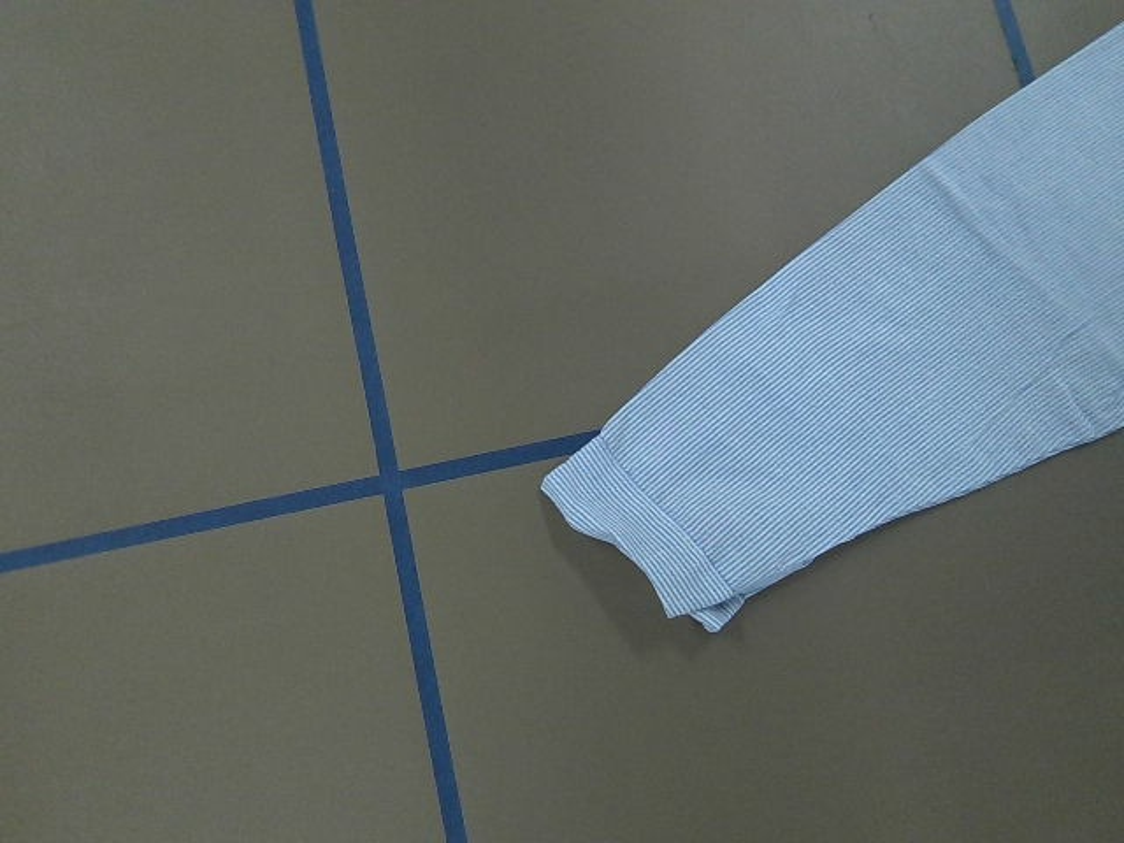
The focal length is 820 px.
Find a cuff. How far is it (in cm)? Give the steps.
Position in the image: (599, 499)
Edge pixels: (568, 461), (716, 628)
Apparent size = sqrt((716 - 568)^2 + (628 - 461)^2) = 223 px
Actual size ≈ 11.1 cm
Depth = focal length * actual size / apparent size = 820 * 11.1 / 223 = 40.8 cm
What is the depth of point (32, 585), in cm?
40.9
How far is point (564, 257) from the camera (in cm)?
44.4
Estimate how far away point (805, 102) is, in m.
0.464
